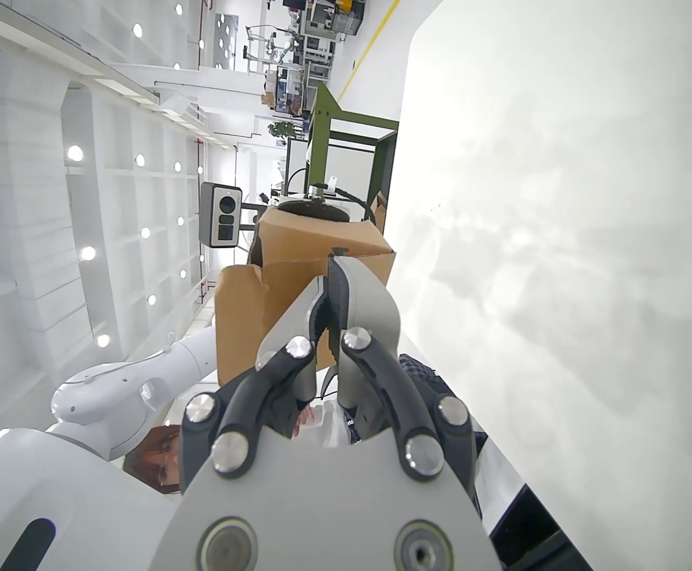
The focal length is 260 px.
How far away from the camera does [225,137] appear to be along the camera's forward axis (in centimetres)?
584.9

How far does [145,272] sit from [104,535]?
5556 mm

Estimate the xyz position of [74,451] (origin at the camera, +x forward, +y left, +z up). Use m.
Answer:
(0.251, 0.284, -0.191)

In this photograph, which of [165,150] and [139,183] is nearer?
[139,183]

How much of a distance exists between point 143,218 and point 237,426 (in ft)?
18.845

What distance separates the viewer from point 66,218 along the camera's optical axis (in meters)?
3.260

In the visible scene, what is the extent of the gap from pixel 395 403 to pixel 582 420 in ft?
0.798

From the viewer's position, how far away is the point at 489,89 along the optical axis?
305 millimetres

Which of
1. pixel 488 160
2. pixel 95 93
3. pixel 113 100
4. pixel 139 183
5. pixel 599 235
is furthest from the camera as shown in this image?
pixel 139 183

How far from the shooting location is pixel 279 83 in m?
4.268

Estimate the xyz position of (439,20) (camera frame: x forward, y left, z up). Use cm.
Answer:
(40.2, -17.2, 42.6)

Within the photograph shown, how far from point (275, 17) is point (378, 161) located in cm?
509.8

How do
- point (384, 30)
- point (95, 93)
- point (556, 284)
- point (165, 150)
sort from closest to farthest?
point (556, 284)
point (384, 30)
point (95, 93)
point (165, 150)

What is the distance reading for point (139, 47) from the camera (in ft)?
12.282

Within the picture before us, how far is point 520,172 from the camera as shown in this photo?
0.264 metres

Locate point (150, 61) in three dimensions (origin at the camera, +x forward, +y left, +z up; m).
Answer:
(4.036, 3.149, 3.589)

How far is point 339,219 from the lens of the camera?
0.207m

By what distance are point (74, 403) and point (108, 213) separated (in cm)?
474.7

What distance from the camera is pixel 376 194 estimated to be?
3.924 ft

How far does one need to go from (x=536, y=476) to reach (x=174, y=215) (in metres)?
6.487

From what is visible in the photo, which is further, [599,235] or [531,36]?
[531,36]

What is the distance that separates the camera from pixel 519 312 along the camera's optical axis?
0.872 ft

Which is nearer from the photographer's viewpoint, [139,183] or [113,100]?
[113,100]
